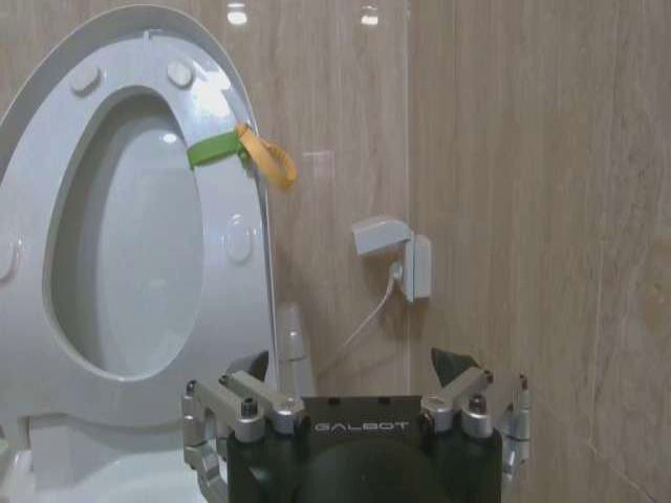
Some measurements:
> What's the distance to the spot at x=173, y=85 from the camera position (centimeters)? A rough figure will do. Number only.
50
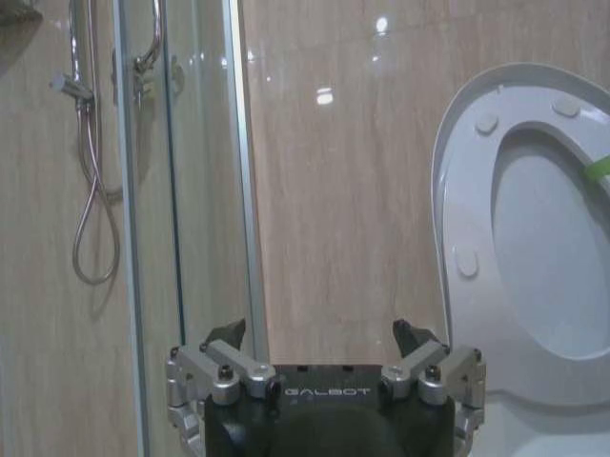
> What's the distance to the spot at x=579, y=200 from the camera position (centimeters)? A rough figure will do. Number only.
56
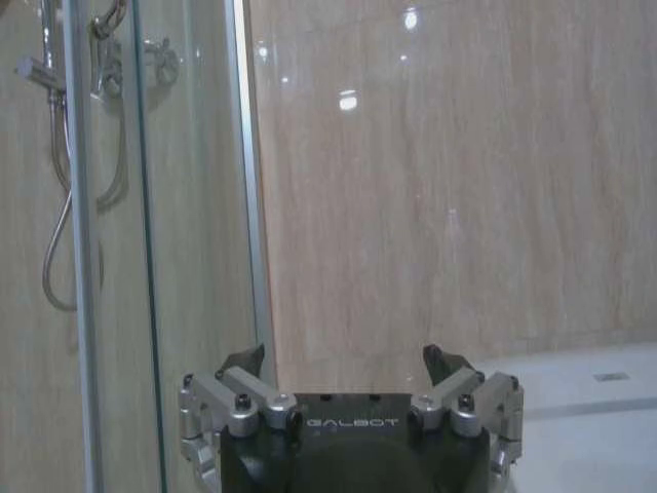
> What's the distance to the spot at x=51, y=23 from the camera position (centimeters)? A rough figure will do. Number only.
90
